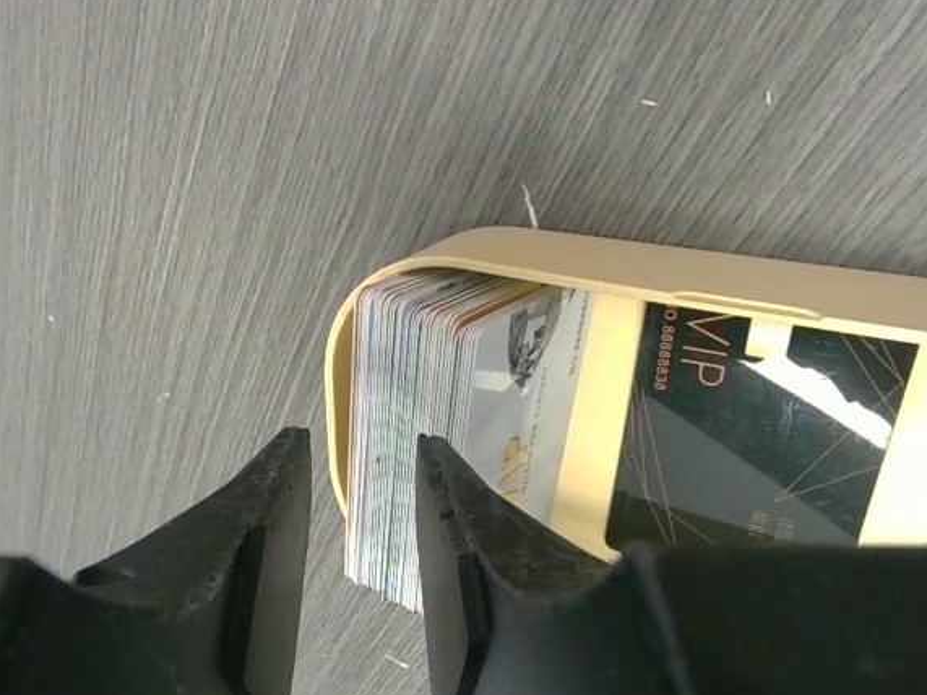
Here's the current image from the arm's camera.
For the longest reach from an image edge to the black card at (x=757, y=434), should the arm enter from the right or left edge?
=> left
Hit the black card at (x=757, y=434) sideways toward the farthest side edge of the frame. Which way is that, left or right?
=> left
